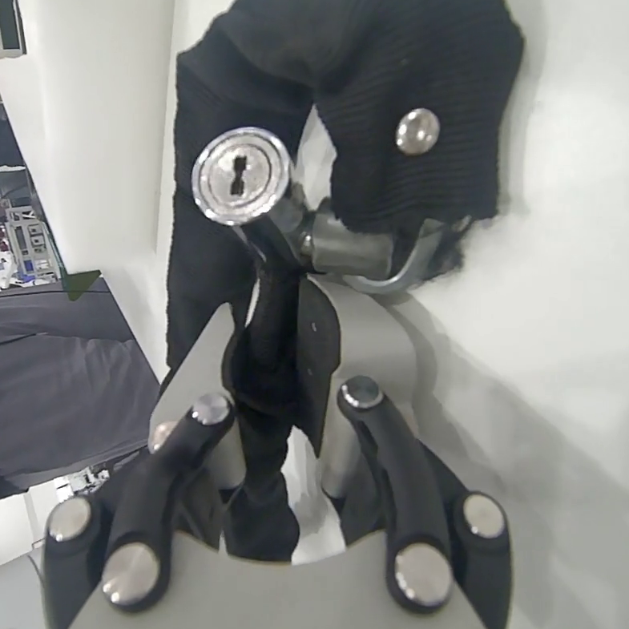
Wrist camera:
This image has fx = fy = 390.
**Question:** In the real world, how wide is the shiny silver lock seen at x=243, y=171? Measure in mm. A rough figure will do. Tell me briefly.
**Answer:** The estimated width of the shiny silver lock seen at x=243, y=171 is 24 millimeters.

